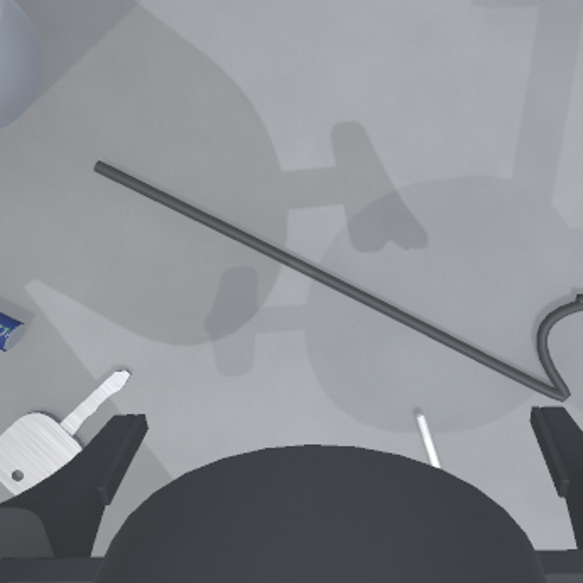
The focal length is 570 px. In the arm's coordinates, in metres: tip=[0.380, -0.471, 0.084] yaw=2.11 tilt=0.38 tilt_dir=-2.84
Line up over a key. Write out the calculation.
Key: at (44, 440)
Where the gripper would land: (333, 369)
Error right in the picture ~ -0.099 m
Error up in the picture ~ -0.019 m
Picture right, in the arm's axes = (cos(yaw), sin(yaw)) = (cos(2.11), sin(2.11)) = (-0.513, 0.858)
Picture up, in the arm's axes = (-sin(yaw), cos(yaw)) = (-0.858, -0.513)
Move = error right * picture right + error up * picture up = -0.099 * (-0.513, 0.858) + (-0.019) * (-0.858, -0.513) = (0.067, -0.075) m
Goal = tip + move = (0.380, -0.471) + (0.067, -0.075) = (0.447, -0.546) m
Length of the move = sqrt(0.067**2 + (-0.075)**2) = 0.101 m
Lined up already (within 0.02 m)? 0.101 >= 0.02, so no
